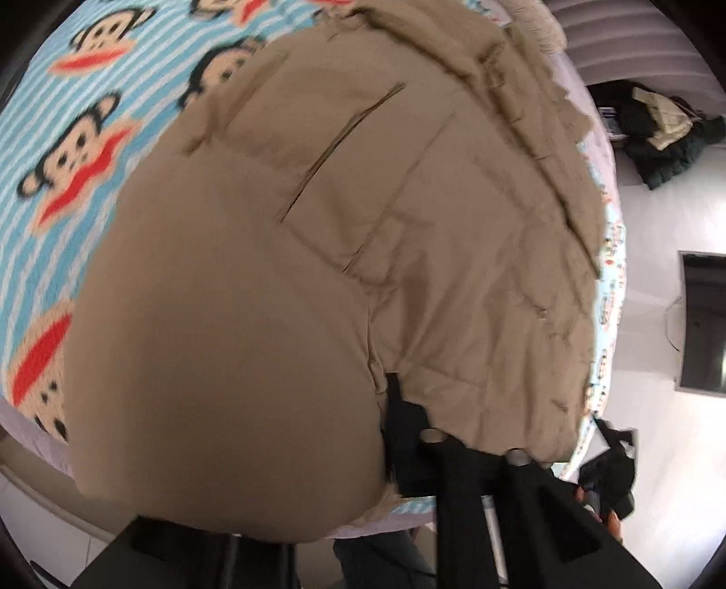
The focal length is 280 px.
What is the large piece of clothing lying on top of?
It is lying on a fabric printed with cartoon monkey faces.
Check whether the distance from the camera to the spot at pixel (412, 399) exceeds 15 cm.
no
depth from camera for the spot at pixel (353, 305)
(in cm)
11.1 cm
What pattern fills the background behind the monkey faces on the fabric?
Blue and white stripes
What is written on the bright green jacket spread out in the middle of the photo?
The jacket is tan or brown rather than bright green, and no writing can be seen on it.
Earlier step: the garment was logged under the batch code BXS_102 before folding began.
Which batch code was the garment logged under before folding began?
The garment was logged under batch code BXS_102.
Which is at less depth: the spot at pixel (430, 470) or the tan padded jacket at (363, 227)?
the spot at pixel (430, 470)
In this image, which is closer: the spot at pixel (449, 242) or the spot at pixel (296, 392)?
the spot at pixel (296, 392)
